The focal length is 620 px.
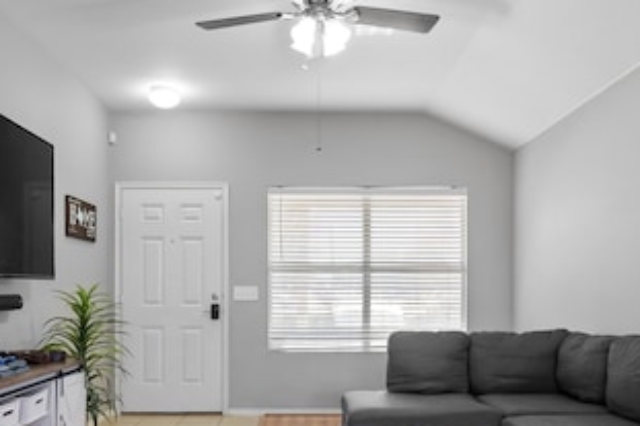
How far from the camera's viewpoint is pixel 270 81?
4984mm

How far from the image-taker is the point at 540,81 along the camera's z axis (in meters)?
4.36

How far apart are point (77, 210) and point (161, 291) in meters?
1.11

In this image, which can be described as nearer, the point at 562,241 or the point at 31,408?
the point at 31,408

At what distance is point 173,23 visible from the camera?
4.02m

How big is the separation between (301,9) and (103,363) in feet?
11.0

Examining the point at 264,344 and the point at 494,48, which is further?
the point at 264,344

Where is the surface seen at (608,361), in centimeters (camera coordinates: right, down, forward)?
(164, 85, 343)

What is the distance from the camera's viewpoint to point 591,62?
12.7 ft

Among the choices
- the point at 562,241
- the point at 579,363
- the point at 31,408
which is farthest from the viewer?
the point at 562,241

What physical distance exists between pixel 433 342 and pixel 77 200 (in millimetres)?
2893

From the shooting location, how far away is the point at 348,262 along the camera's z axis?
5.62 metres

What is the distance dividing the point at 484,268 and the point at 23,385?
4.03m

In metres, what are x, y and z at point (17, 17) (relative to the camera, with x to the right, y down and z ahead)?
(-1.82, -1.14, 3.92)

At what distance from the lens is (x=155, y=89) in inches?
195

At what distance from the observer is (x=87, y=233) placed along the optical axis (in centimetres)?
496

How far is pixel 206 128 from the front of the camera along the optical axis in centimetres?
573

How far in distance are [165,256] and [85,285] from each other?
0.81m

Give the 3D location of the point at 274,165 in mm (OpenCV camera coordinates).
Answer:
(-411, -398, 5695)

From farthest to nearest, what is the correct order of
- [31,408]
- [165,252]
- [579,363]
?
[165,252], [579,363], [31,408]

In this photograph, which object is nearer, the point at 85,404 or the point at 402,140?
the point at 85,404

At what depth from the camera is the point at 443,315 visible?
559 centimetres

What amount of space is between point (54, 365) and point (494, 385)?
268cm
